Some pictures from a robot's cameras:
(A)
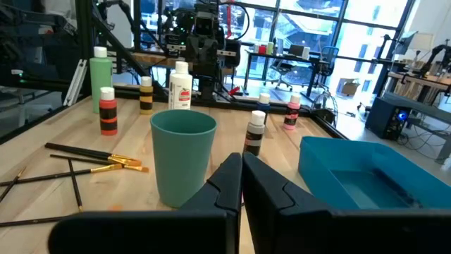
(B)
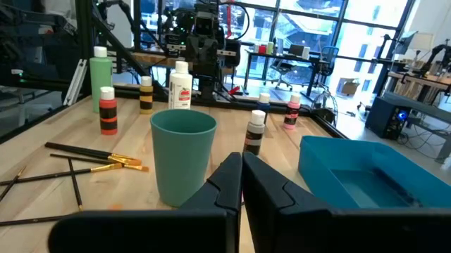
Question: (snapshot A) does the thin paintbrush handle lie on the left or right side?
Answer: left

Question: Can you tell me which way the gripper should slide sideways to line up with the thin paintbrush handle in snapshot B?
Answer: left

